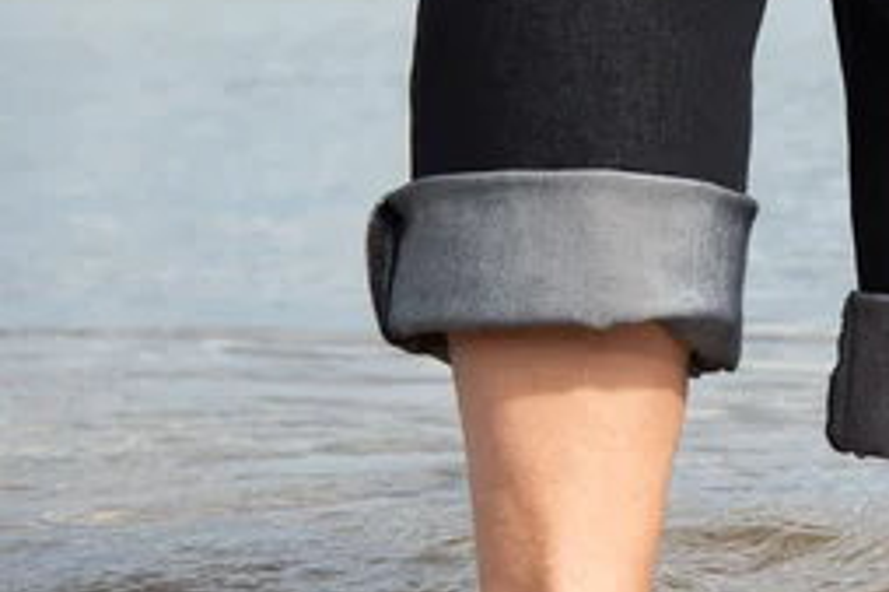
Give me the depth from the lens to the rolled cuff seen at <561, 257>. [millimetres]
1925
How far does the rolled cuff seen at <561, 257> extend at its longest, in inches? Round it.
7
